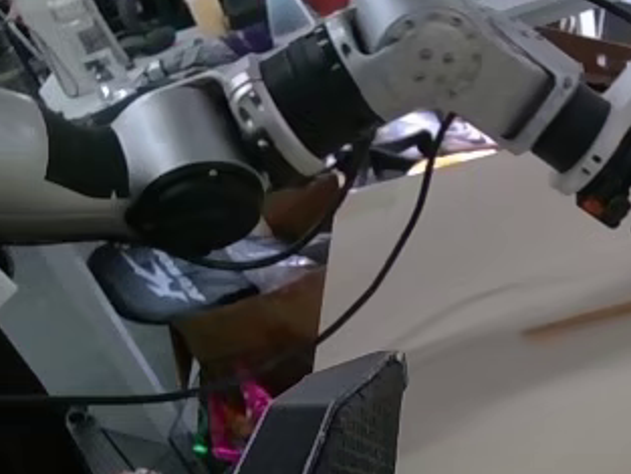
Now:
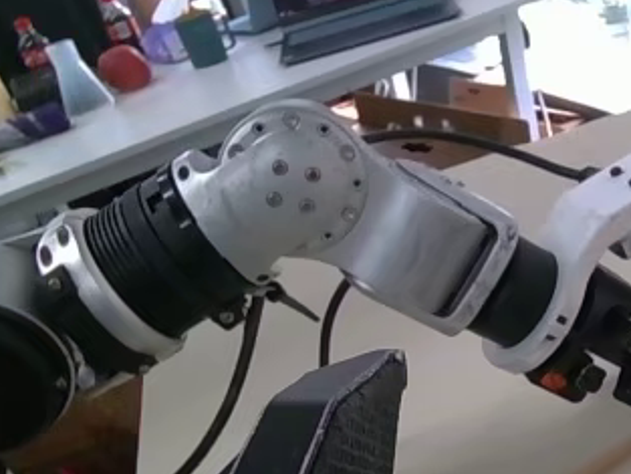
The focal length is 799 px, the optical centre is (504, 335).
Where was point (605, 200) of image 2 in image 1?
moved
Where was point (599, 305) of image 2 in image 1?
moved
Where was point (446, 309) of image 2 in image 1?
moved
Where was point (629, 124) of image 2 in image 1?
out of view
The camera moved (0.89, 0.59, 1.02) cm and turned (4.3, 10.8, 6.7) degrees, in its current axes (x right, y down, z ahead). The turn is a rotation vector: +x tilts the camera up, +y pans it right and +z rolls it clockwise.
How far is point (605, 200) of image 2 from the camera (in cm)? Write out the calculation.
Same point in image 1: it moved, so can't triangulate
Depth by eye ≈ 33.8 cm
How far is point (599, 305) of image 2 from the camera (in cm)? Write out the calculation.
Same point in image 1: it moved, so can't triangulate
Depth by eye ≈ 34.3 cm
